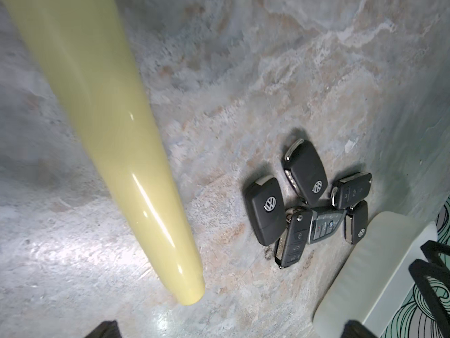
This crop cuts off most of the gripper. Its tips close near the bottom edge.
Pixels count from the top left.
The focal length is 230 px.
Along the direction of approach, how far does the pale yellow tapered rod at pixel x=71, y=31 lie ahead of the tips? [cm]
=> Approx. 3.3cm.
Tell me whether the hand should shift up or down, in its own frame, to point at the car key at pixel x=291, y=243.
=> Move the gripper down.
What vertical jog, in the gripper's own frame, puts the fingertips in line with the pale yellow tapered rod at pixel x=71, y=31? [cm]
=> Move the gripper 10.2cm up.
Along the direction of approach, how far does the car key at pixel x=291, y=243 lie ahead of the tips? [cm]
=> Approx. 12.7cm.
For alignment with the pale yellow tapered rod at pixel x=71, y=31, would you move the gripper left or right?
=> The answer is left.
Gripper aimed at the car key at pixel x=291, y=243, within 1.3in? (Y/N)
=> N.
